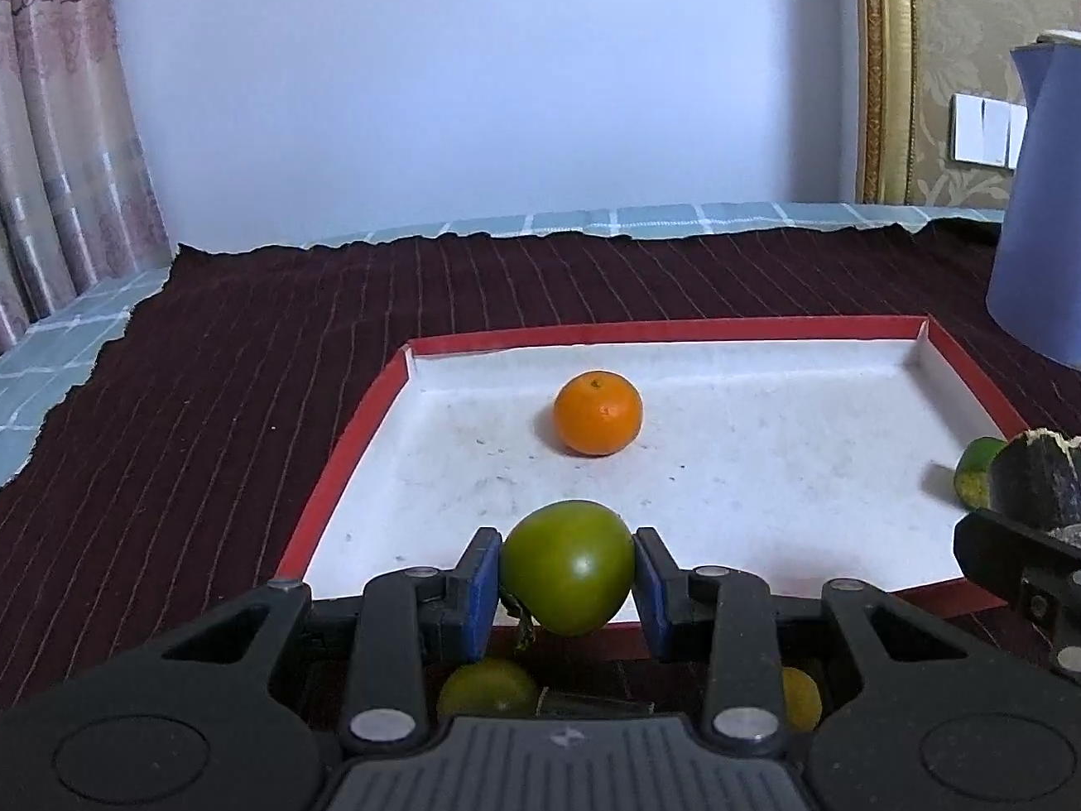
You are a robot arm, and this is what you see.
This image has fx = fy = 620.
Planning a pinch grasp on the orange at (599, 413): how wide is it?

4.3 centimeters

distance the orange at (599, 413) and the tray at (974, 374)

20.2 centimeters

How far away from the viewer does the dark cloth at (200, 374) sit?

41.1 centimeters

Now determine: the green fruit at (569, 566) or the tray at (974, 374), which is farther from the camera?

the tray

